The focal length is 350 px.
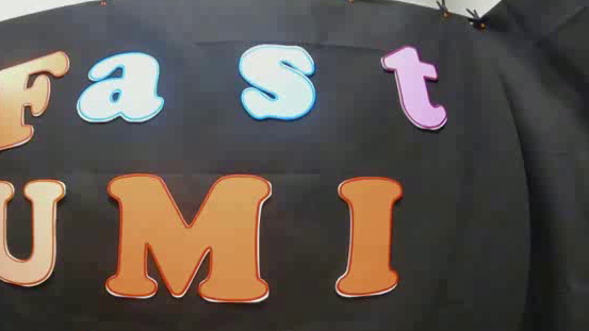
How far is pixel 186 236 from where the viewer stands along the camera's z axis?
696mm

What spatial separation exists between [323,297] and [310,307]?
0.036 m

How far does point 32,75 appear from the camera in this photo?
2.449ft

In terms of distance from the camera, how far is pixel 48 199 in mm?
670

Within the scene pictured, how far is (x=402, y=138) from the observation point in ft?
2.715

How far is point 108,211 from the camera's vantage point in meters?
0.688

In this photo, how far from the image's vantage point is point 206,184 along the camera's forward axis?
0.732 meters

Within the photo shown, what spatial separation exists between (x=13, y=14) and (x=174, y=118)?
0.821m

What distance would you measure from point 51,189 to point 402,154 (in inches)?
33.22

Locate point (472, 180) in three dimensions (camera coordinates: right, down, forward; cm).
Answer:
(47.6, 2.9, 83.5)

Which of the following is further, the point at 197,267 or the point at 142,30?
the point at 142,30

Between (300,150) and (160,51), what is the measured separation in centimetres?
45.5

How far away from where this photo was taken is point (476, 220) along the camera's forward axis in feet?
2.671

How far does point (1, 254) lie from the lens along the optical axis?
2.028 feet

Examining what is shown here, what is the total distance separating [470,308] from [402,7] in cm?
97.2

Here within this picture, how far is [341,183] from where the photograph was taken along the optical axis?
77.6 centimetres

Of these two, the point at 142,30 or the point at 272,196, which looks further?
the point at 142,30

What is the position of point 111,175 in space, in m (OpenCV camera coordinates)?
(-0.409, 0.019, 0.709)

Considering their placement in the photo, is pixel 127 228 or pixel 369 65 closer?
pixel 127 228

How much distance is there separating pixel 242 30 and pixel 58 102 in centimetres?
52.8

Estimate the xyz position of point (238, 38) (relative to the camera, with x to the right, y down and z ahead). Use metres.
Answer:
(-0.124, -0.375, 0.839)
